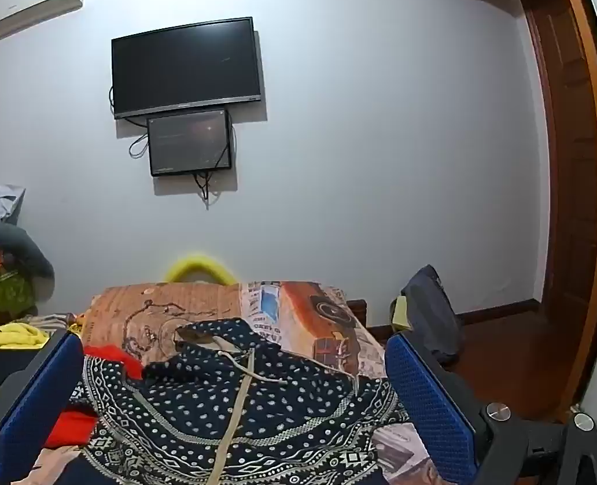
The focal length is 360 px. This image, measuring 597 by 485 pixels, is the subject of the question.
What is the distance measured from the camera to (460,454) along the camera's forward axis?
7.7 centimetres

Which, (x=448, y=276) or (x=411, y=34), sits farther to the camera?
(x=448, y=276)

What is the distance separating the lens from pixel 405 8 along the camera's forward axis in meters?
1.601

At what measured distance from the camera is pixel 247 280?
1769mm

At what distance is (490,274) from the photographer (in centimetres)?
193.4

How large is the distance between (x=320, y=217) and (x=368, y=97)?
2.145ft

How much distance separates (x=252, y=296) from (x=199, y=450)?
0.613 metres

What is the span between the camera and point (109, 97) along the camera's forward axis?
1511 mm

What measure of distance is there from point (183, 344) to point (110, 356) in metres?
0.178

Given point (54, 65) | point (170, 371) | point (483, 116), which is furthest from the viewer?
point (483, 116)

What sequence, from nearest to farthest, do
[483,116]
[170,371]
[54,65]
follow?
[170,371]
[54,65]
[483,116]

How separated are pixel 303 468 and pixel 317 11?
187.0 cm

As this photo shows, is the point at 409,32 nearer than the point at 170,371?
No

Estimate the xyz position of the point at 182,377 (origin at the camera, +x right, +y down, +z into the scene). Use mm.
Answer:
(-214, 263, 624)

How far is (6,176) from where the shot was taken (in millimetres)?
1493

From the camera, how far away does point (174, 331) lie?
859 mm

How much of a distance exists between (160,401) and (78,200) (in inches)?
57.86

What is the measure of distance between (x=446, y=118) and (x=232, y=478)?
1.886 m

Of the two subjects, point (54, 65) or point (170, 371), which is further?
point (54, 65)

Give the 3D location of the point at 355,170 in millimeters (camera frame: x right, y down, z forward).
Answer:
(288, -352, 1727)

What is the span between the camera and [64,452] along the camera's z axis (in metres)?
0.404

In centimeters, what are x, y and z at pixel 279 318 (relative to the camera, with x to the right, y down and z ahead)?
(-4.5, 19.1, 88.9)

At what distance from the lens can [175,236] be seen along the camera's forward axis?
1.686 metres
